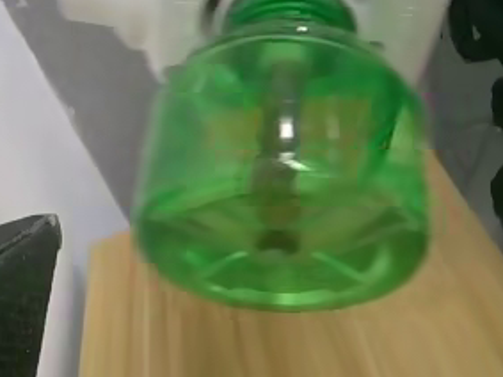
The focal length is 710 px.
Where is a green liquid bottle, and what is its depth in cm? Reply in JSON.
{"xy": [281, 194], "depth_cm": 9.7}
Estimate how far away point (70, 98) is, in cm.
73.9
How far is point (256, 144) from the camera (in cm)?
9.8
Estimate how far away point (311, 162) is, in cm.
9.6
